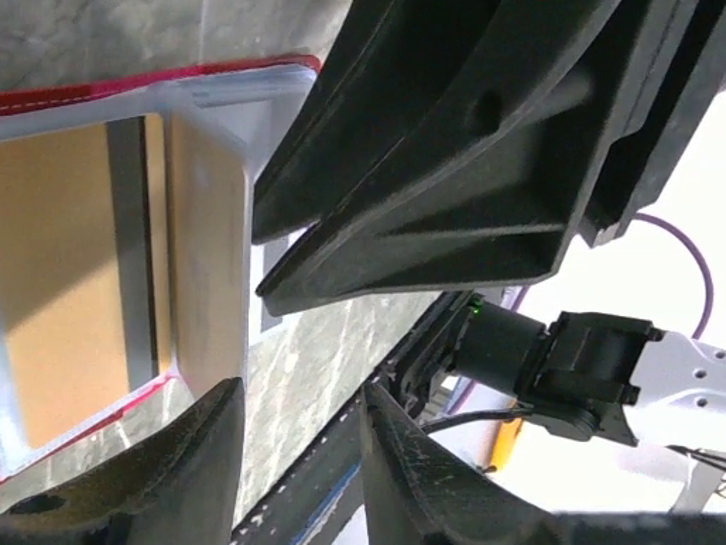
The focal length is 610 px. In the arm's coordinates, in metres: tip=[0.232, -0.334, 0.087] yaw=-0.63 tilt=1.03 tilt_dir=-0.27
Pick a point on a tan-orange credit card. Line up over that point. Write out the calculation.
Tan-orange credit card: pixel (71, 198)
Spot straight below the gripper: (120, 312)
Error right in the image ≈ -0.009 m
Error up in the image ≈ 0.039 m
Image right, in the arm's axes = (cos(yaw), sin(yaw)) = (cos(-0.63), sin(-0.63)) = (0.808, -0.589)
Image up, in the arm's axes = (-sin(yaw), cos(yaw)) = (0.589, 0.808)
Move = error right × image right + error up × image up = -0.009 × (0.808, -0.589) + 0.039 × (0.589, 0.808) = (0.016, 0.037) m
Goal = tip + move = (0.232, -0.334) + (0.016, 0.037) = (0.248, -0.297) m
Length of the move = √(0.016² + 0.037²) = 0.040 m
Lined up before the move (within 0.02 m)? 0.040 ≥ 0.02, so no
